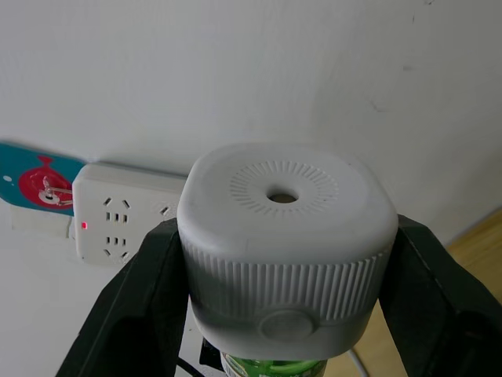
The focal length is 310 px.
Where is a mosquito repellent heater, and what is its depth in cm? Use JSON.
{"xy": [288, 227], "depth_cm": 7.0}
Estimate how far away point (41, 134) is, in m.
0.25
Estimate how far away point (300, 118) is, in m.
0.24
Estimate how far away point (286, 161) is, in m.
0.10
